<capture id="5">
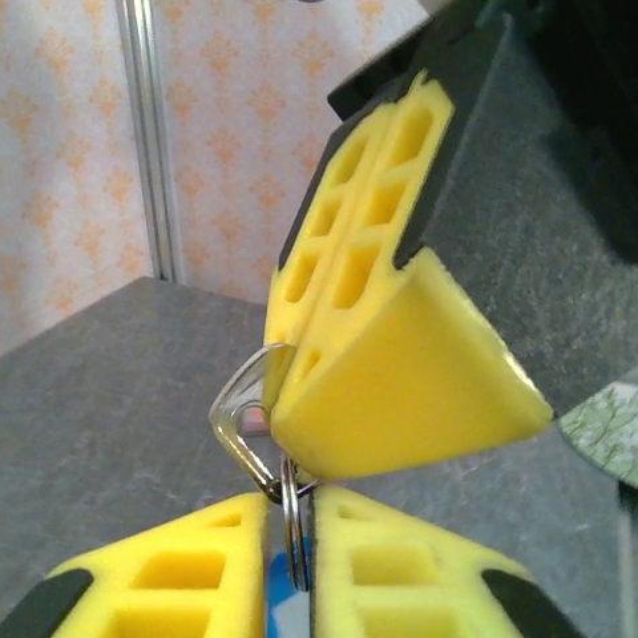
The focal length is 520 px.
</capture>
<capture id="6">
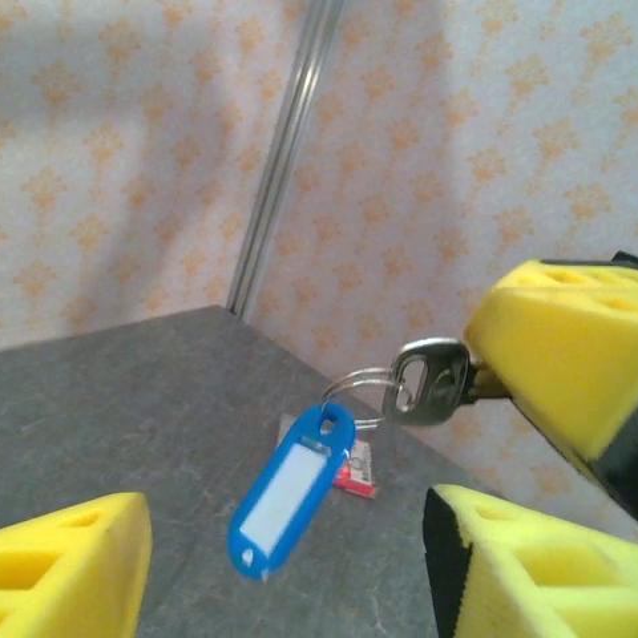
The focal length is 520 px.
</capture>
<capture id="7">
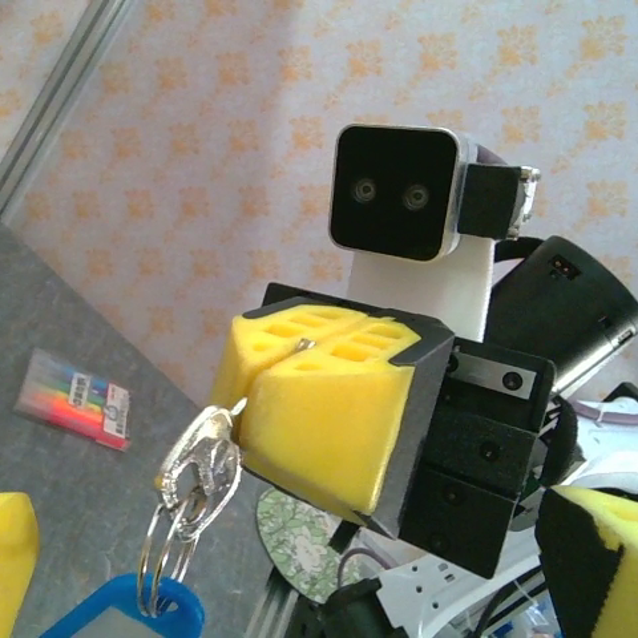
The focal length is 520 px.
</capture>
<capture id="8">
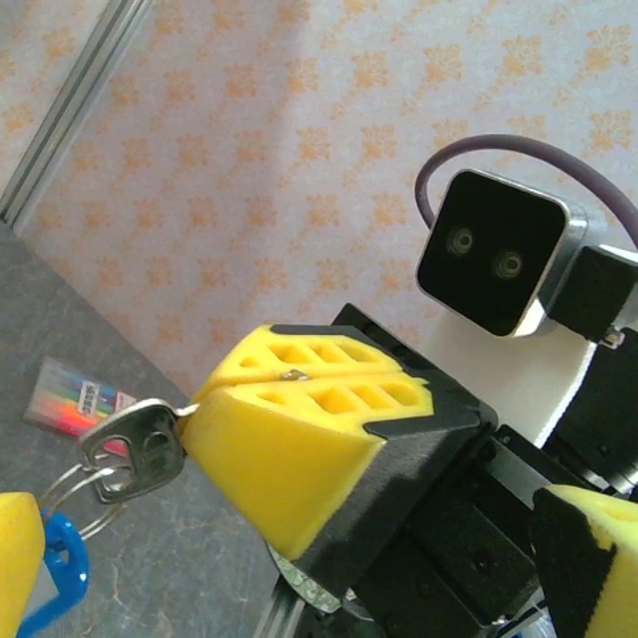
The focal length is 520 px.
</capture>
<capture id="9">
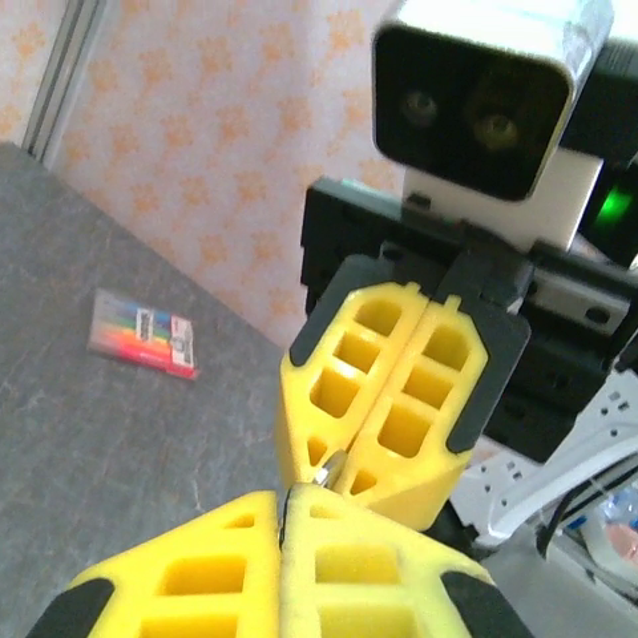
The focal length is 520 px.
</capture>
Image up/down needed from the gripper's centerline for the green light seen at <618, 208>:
Up.
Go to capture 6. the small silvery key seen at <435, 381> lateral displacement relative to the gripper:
Right 1.5 inches.
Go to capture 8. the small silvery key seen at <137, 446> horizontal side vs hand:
Left.
